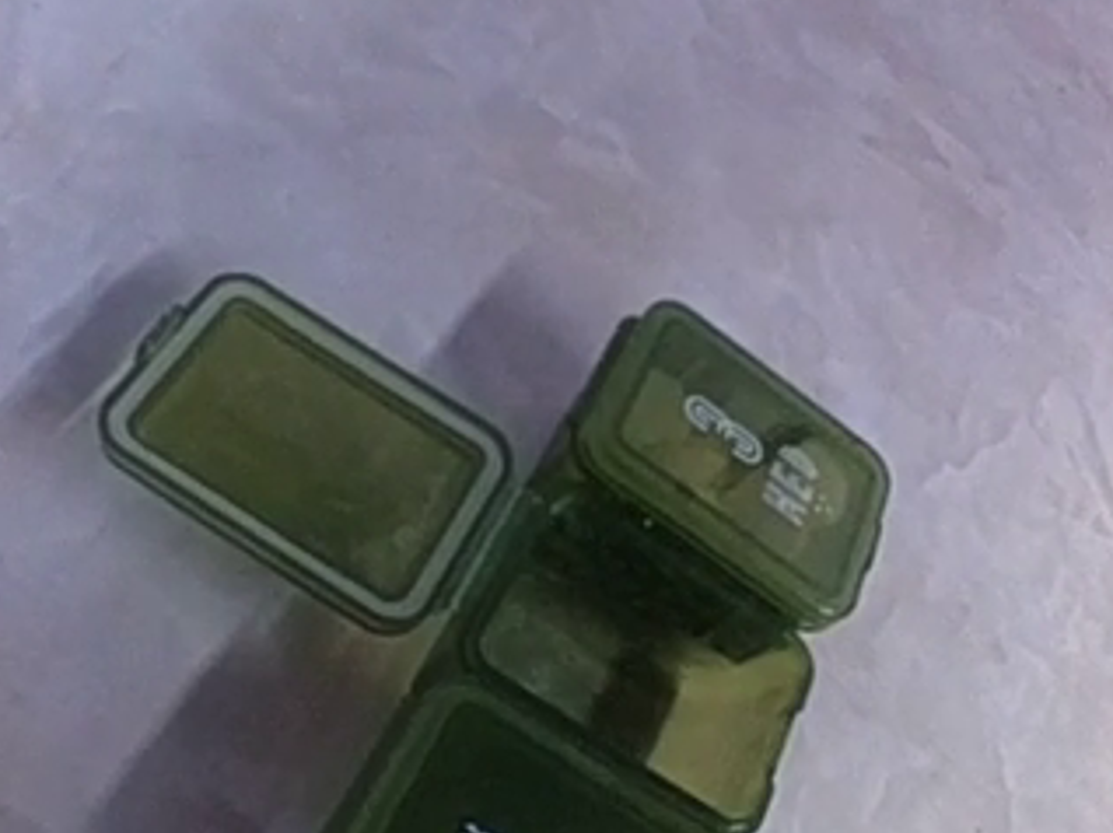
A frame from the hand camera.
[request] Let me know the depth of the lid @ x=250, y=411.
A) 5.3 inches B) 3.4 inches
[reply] A) 5.3 inches
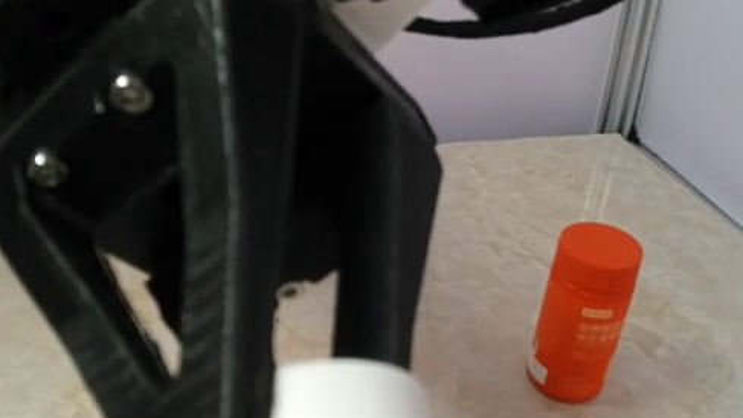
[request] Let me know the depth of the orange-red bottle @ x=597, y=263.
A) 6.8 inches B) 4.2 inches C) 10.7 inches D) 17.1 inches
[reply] D) 17.1 inches
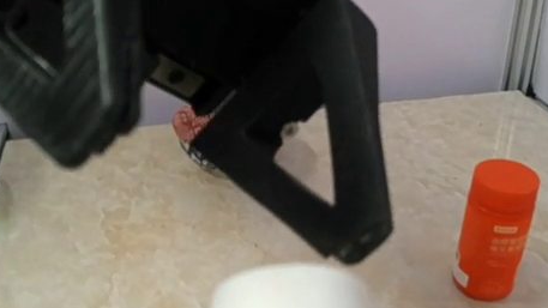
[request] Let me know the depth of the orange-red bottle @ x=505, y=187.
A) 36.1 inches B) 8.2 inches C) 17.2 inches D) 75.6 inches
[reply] C) 17.2 inches
